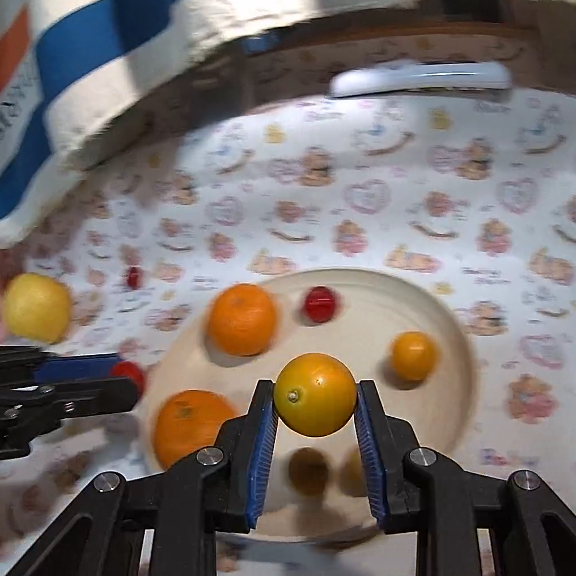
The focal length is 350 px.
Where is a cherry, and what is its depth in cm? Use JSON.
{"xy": [320, 305], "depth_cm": 24.0}
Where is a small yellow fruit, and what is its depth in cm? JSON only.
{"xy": [314, 389], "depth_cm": 10.4}
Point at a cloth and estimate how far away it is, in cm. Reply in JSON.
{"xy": [547, 215], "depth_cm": 24.5}
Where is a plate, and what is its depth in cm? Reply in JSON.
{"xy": [380, 305], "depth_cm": 24.2}
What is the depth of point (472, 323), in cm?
22.3
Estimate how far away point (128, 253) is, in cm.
37.3
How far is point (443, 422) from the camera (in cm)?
16.2
